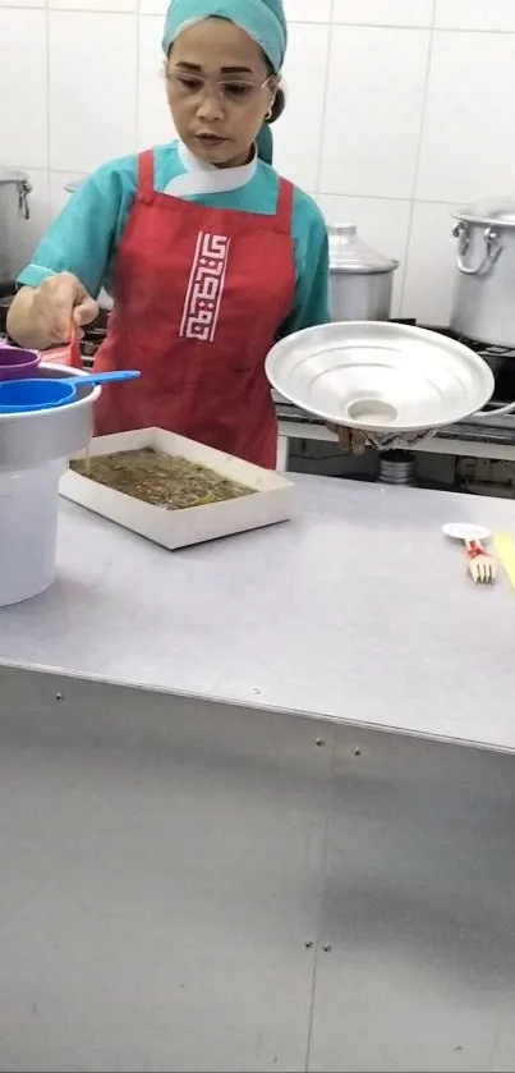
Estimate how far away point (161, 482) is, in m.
0.991
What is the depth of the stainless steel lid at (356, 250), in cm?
168.2
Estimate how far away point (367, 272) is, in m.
1.681
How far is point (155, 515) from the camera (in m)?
0.939
